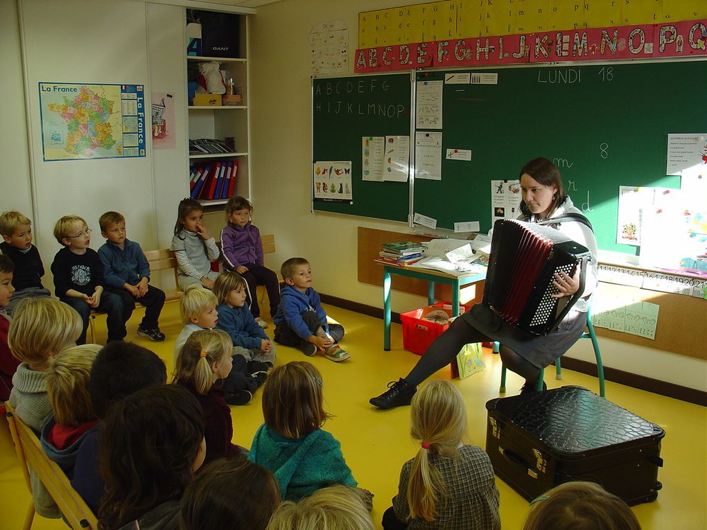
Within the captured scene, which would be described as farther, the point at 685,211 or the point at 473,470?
the point at 685,211

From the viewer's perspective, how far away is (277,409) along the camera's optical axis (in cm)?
212

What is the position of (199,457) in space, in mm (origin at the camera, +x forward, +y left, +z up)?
(1707, 387, -485)

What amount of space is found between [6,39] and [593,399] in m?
4.39

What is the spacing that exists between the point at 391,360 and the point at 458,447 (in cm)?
221

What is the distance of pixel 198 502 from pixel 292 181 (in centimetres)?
472

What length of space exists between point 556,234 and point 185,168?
11.7 feet

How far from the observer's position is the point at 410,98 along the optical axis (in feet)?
15.5

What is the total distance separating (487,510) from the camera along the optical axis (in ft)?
6.91

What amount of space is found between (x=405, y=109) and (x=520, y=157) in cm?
98

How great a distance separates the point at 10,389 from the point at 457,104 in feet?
10.2

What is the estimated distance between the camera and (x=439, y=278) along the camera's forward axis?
412 cm

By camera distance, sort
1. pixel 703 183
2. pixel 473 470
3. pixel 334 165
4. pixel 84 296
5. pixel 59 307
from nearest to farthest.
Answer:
pixel 473 470, pixel 59 307, pixel 703 183, pixel 84 296, pixel 334 165

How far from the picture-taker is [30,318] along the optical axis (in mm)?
2494

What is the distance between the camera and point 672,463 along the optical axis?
3064 mm

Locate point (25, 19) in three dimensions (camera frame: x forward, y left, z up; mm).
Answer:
(4684, 2263, 1700)

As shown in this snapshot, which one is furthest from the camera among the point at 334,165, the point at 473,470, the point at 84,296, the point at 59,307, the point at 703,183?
the point at 334,165

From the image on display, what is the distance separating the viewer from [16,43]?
15.5 feet

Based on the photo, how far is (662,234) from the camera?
365cm

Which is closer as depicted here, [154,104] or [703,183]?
[703,183]

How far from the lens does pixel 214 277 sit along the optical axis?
5.11 m

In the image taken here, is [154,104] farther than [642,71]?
Yes

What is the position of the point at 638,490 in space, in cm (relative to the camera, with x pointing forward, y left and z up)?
(270, -114, -90)
